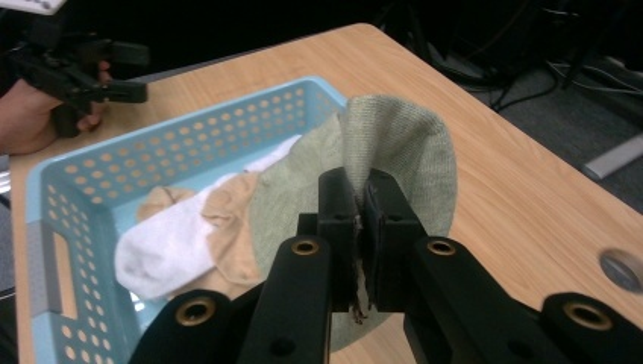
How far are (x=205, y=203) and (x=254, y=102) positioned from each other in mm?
121

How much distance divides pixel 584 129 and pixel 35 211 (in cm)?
183.8

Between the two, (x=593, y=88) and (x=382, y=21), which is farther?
(x=593, y=88)

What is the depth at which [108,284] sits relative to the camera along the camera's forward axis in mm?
300

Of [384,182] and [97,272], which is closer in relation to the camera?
[384,182]

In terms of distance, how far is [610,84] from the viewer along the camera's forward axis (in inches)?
65.41

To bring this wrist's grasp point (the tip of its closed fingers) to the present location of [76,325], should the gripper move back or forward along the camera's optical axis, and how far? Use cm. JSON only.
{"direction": "forward", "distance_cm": 11.8}

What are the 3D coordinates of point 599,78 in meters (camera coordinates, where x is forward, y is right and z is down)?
(1.690, 1.440, -0.535)

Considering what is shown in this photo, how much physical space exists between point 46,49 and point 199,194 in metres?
0.22

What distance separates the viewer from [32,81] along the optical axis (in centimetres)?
33.5

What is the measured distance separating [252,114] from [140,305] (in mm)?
219

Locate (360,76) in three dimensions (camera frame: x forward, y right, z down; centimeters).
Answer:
(53.1, 6.3, -16.9)

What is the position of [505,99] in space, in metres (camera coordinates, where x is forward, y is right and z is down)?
(1.550, 0.874, -0.389)

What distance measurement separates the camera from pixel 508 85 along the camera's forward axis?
1.59 m

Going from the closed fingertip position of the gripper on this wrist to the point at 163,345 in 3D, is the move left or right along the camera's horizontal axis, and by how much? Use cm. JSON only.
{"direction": "left", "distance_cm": 3.3}

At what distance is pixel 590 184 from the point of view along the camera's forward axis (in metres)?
0.40

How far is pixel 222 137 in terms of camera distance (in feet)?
1.21

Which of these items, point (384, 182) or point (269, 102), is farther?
point (269, 102)

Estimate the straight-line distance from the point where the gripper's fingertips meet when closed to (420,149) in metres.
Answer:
0.03

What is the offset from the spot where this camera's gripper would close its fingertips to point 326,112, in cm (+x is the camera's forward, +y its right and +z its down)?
(26.8, -0.2, -8.6)

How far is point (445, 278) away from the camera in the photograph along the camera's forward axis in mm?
61

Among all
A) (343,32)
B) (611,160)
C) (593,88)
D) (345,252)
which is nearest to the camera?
(345,252)

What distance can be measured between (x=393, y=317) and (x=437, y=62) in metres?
1.62

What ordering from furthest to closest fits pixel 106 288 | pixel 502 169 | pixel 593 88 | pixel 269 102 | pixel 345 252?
pixel 593 88, pixel 502 169, pixel 269 102, pixel 106 288, pixel 345 252

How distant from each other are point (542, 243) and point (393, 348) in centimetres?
20.2

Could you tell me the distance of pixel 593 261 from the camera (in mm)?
338

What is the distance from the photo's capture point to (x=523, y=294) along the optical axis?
0.31 meters
